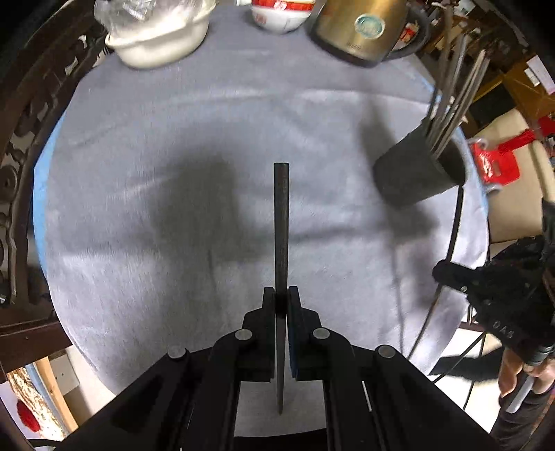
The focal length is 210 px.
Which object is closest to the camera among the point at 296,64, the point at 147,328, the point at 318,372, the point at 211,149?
the point at 318,372

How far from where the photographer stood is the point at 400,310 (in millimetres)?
206

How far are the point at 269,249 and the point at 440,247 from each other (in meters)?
0.235

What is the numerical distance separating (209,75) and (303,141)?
16.0cm

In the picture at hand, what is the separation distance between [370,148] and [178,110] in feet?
0.775

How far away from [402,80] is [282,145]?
34.2cm

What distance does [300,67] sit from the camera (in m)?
0.235

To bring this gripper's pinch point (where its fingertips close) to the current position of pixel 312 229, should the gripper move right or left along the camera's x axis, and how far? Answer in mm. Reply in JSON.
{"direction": "right", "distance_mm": 34}

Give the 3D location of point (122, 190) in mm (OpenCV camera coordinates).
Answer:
(-157, -48, 171)

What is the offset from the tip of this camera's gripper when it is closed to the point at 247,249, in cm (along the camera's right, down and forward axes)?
(-2.6, -2.5, 5.6)

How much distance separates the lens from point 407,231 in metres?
0.222

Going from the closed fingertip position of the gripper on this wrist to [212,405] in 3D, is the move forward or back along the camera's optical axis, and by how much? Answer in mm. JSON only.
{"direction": "back", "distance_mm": 87}

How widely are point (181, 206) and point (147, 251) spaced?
53 millimetres

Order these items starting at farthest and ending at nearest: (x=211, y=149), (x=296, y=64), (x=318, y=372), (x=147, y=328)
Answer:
(x=296, y=64) > (x=211, y=149) > (x=147, y=328) > (x=318, y=372)

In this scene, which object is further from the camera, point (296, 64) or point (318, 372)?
point (296, 64)

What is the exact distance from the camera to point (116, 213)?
6.59 inches

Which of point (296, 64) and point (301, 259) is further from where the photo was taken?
point (296, 64)

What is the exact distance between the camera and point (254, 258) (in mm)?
186

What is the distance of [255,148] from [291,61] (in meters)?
0.179

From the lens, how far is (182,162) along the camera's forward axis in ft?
0.614

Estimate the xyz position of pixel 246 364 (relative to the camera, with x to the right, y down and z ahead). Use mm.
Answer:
(-11, 45, 66)

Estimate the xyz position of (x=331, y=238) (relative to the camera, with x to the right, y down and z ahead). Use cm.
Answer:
(5.3, 0.0, 20.2)

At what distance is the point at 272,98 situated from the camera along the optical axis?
0.217 meters

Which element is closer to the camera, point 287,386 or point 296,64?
point 287,386

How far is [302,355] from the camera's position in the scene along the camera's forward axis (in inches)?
2.81

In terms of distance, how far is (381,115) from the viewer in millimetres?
246

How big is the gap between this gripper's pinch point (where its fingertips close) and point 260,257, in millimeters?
61
